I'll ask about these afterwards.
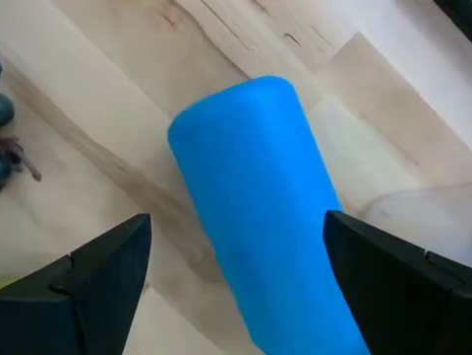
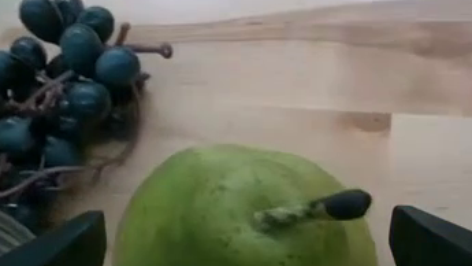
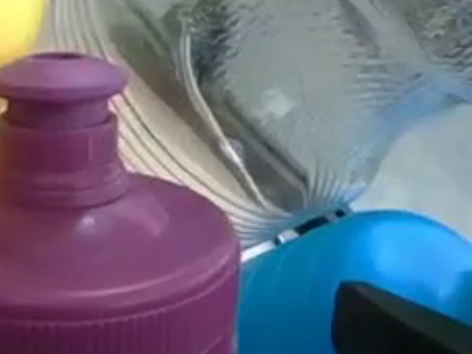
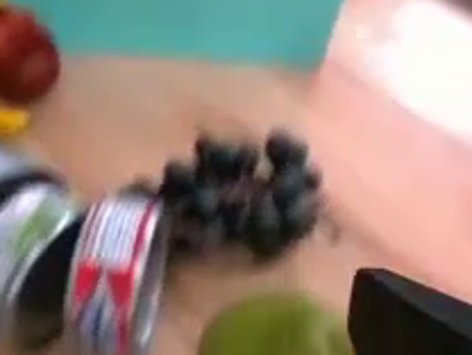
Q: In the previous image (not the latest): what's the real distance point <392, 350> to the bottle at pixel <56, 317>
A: ~5 cm
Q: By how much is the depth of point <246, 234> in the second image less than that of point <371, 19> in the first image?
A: 13 cm
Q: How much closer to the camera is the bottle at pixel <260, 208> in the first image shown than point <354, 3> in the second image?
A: 6 cm
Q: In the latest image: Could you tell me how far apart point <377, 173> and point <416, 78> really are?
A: ~10 cm
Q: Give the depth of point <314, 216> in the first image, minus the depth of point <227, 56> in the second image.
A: -6 cm
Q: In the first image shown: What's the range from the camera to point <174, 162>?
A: ~21 cm
